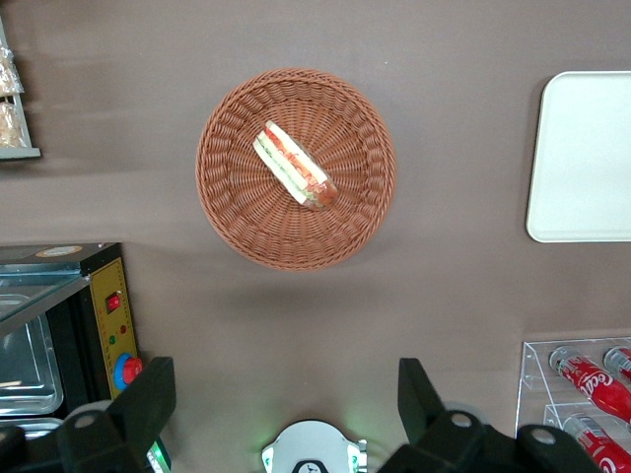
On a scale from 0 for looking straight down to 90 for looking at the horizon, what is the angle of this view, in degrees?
13 degrees
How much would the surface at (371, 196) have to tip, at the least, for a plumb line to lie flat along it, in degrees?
37 degrees
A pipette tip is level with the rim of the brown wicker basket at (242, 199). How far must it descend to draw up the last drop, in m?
0.04 meters
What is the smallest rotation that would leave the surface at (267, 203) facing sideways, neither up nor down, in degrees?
89 degrees
